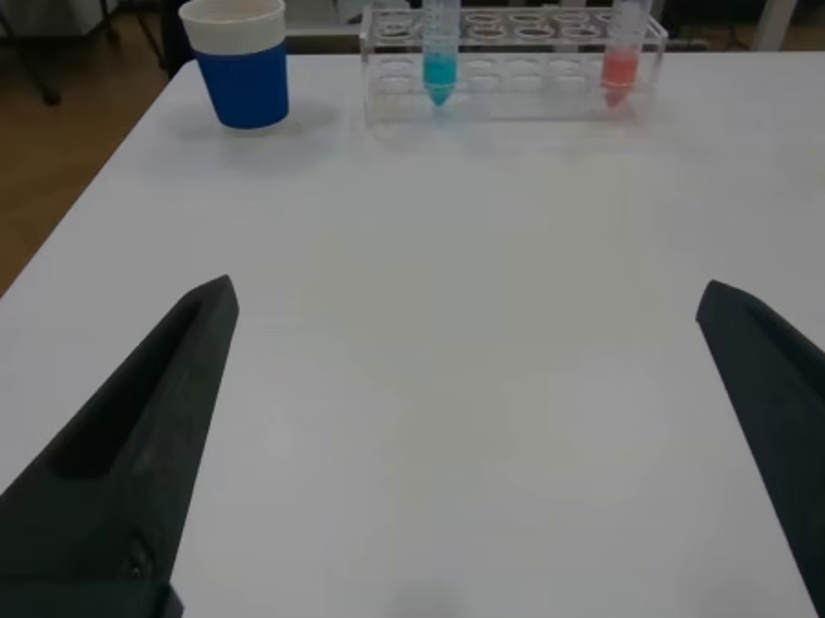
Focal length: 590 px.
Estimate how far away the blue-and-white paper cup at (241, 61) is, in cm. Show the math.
Physical span: about 6.5 cm
Edges: (198, 63), (286, 59)
Apparent span = sqrt((286 - 198)^2 + (63 - 59)^2) = 88 px
Distance = focal length * physical span / apparent span = 590 * 6.5 / 88 = 43.6 cm
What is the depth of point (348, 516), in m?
0.241
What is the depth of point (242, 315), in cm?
32.5
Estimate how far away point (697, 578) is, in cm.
22.3
